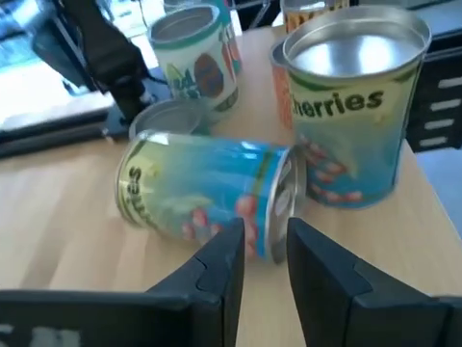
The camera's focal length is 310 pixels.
If the orange can at pixel (275,52) started tipping sideways toward the small can at pixel (198,181), which side of the orange can at pixel (275,52), left or right as the camera sees it, would need a brace?
left
Rotate this picture by 180°. Which side is the small can at pixel (198,181) on relative to the orange can at pixel (275,52), right or left?
right
Consider two claims. First: the orange can at pixel (275,52) is farther from the lens than the small can at pixel (198,181). Second: the small can at pixel (198,181) is farther from the lens than the orange can at pixel (275,52). Which one is wrong, the second claim or the first claim?
the second claim
Would the orange can at pixel (275,52) have a bigger row number than the small can at pixel (198,181) in an image array where row 0 is the top?
no
